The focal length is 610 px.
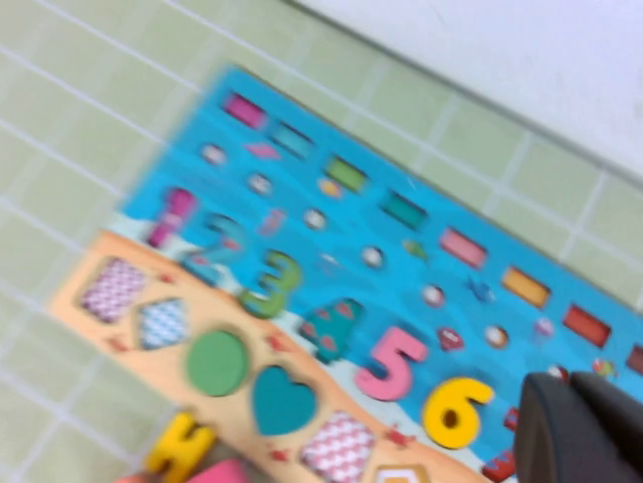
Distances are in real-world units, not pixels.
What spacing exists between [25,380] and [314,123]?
212 mm

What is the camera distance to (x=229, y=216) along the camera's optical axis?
0.341 m

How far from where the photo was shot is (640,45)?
11.72 inches

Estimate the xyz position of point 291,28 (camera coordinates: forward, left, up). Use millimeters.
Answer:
(377, 13, 136)

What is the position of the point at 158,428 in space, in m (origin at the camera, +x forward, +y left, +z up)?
(0.316, 0.080, -0.093)

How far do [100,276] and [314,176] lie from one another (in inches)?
5.14

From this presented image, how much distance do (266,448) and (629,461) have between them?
9.88 inches

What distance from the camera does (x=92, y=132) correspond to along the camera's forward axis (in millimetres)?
356

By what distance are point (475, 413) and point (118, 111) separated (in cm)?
26.4

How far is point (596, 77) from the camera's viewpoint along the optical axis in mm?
332

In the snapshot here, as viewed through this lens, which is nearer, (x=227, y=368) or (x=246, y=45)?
(x=227, y=368)

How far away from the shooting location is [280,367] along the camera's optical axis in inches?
12.56

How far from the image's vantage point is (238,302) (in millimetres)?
330

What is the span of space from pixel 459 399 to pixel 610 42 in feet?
0.646

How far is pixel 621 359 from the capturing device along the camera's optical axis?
32.7cm

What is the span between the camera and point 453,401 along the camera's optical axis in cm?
31.9

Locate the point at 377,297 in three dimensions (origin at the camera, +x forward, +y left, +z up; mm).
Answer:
(333, -35, -27)

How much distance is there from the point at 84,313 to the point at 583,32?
11.72 inches

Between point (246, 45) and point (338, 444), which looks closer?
point (338, 444)

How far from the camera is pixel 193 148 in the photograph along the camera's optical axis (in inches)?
13.85
